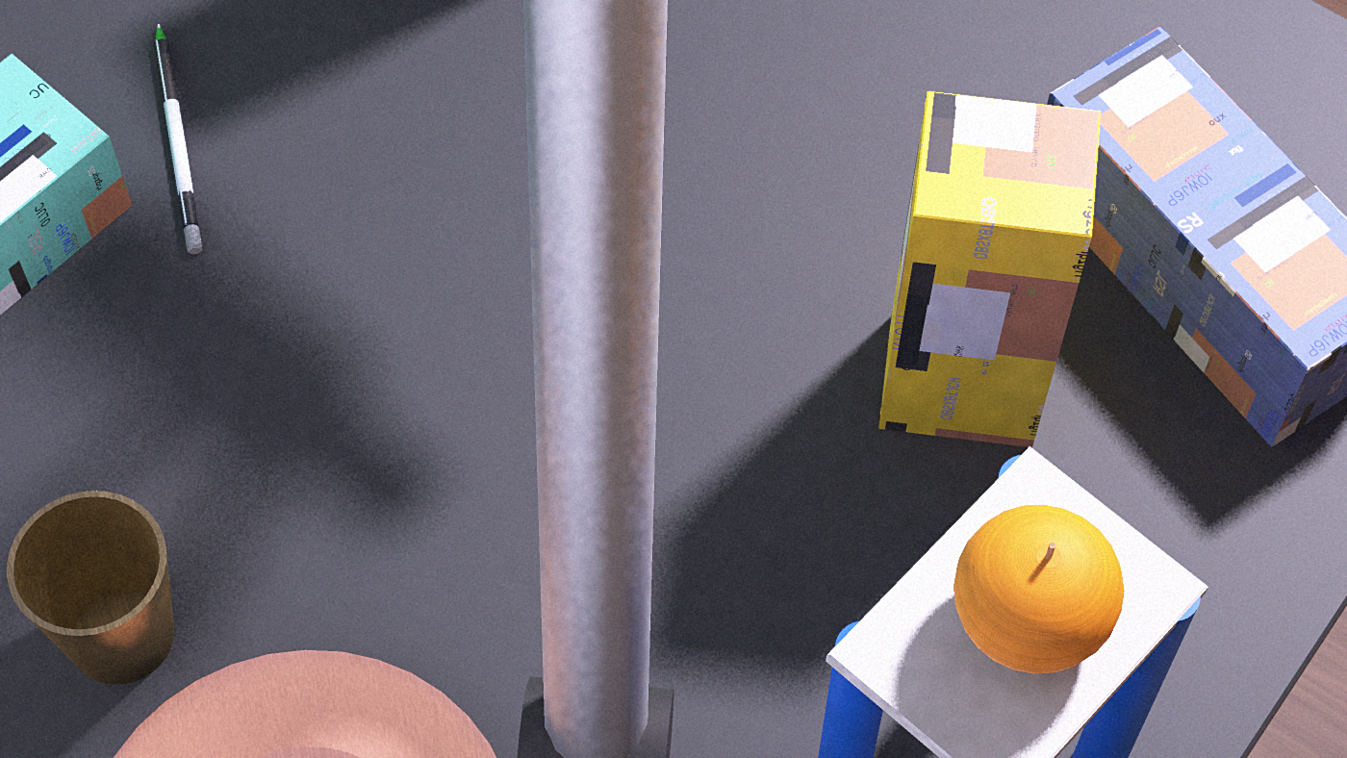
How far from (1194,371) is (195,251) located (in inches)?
19.91

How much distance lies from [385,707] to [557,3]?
542 millimetres

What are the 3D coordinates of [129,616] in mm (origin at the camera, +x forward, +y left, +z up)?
(1128, 238, -104)

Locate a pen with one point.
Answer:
[177,143]

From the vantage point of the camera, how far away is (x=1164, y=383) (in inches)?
50.40

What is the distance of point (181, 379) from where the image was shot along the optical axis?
127.9 cm

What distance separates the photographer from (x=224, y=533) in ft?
4.065

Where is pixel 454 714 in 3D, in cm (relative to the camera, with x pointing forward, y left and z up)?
(117.8, 10.0, -15.3)

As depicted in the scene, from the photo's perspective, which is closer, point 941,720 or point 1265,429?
point 941,720

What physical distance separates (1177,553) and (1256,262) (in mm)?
144

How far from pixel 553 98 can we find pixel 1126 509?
0.580 m

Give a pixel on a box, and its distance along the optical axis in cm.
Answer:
(1217, 234), 122.7 cm

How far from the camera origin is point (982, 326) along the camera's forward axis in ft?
3.826

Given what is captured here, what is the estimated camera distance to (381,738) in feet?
3.875

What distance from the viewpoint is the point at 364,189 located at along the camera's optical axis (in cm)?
133.2

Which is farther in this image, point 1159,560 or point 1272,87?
point 1272,87

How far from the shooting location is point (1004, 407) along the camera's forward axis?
1.230 m

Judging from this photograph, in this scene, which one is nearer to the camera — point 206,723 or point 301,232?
point 206,723

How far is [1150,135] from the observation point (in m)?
1.253
